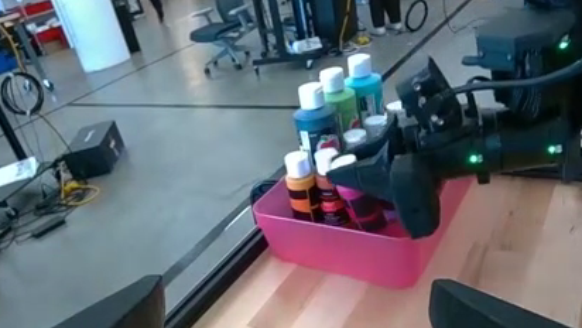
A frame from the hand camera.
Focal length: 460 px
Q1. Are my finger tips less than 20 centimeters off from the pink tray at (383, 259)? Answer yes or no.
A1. No

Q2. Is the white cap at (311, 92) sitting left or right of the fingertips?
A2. right

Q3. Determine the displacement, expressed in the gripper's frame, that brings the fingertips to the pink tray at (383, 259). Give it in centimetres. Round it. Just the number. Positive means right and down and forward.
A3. (11, 13, 29)

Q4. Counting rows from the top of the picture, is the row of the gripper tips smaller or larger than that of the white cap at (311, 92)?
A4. Larger

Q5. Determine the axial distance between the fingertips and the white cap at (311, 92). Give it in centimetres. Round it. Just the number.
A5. 42

